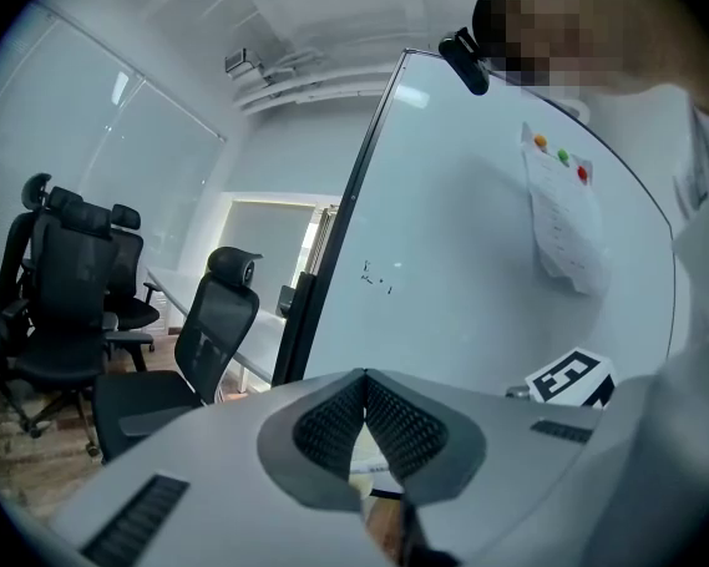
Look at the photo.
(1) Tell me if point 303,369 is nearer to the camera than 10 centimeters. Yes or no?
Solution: No.
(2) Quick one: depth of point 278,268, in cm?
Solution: The camera is 155.1 centimeters from point 278,268.
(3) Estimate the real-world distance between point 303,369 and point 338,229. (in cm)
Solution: Somewhere around 19.3 centimeters.
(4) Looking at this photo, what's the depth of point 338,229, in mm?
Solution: The depth is 241 millimeters.
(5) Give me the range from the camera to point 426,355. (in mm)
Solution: Its depth is about 222 millimeters.
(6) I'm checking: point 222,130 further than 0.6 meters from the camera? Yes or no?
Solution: Yes.
